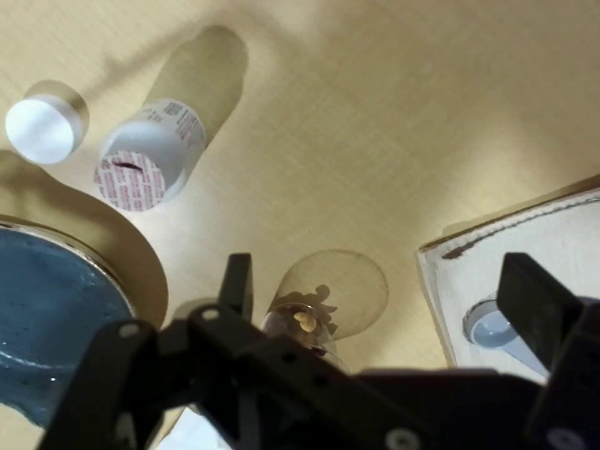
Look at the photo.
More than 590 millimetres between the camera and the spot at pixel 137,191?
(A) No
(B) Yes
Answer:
A
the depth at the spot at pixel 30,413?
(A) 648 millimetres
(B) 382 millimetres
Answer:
B
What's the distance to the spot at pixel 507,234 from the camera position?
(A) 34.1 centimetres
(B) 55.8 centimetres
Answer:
A
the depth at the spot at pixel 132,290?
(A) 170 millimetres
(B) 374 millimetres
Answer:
B
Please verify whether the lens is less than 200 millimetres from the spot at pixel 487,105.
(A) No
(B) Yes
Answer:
A
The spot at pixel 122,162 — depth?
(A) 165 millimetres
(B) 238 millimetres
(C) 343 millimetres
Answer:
B
